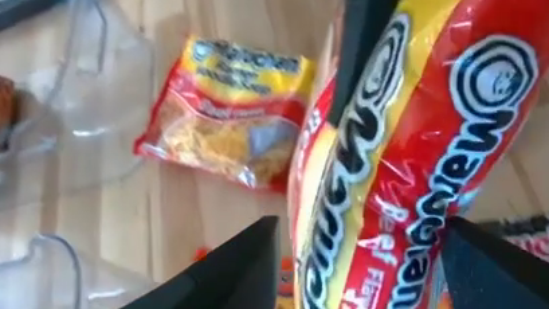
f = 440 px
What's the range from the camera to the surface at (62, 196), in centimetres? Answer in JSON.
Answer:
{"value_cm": 40.0}
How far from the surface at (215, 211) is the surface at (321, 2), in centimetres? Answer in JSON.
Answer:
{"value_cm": 20.0}
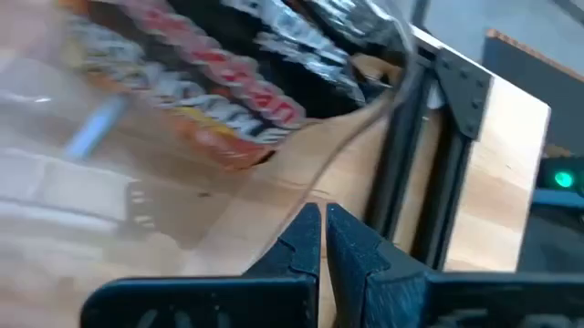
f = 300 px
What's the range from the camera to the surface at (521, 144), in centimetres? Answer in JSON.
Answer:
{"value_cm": 29.7}
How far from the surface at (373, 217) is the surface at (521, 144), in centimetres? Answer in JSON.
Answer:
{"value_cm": 18.9}
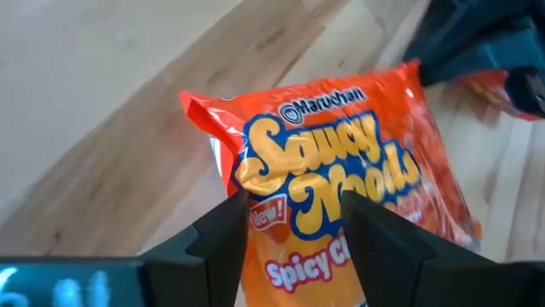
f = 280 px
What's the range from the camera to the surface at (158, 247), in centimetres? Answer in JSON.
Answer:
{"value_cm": 6.1}
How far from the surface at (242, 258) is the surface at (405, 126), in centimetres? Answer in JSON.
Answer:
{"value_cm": 10.8}
